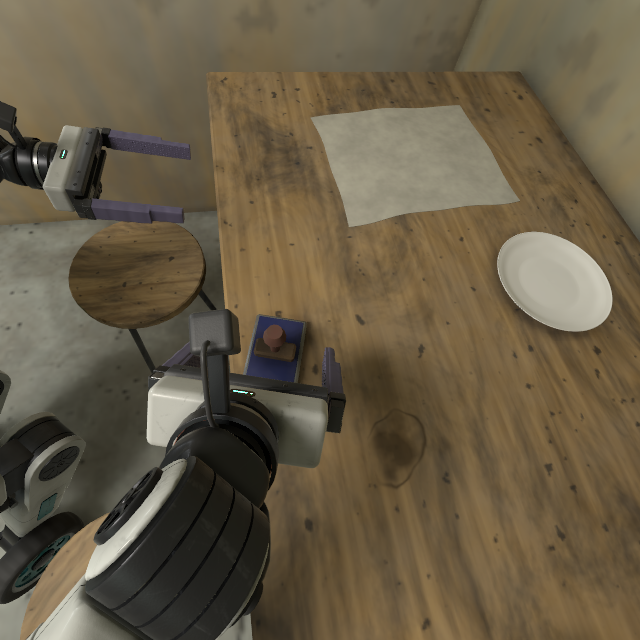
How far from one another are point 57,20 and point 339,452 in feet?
4.06

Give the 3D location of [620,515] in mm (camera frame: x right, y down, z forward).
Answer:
(394, 256, 461)

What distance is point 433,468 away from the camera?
46.3 centimetres

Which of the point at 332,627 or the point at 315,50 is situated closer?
the point at 332,627

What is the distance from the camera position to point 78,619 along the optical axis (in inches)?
5.17

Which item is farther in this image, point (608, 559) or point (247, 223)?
point (247, 223)

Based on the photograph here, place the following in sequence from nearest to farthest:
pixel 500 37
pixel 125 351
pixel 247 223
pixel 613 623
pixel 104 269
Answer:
pixel 613 623 → pixel 247 223 → pixel 104 269 → pixel 500 37 → pixel 125 351

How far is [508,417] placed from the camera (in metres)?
0.50

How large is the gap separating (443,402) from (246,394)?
34.4 cm

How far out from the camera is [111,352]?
1.24 metres

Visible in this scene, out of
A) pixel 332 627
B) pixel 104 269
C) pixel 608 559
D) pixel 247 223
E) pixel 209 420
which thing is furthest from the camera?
pixel 104 269

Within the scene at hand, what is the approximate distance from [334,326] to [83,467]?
1021mm

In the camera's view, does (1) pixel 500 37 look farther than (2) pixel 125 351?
No

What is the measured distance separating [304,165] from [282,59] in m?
0.63

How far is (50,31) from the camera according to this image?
2.979 feet

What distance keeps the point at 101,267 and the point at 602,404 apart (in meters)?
1.05

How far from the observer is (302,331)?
0.52 m

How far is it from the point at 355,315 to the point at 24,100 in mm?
1228

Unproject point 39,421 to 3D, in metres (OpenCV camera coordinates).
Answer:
(-0.610, 0.221, 0.764)

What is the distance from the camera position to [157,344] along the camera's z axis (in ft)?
4.17

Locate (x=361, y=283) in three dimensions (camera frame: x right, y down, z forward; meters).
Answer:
(0.068, -0.060, 0.579)

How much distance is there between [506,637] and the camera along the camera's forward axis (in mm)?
392

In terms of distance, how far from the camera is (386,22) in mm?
1031
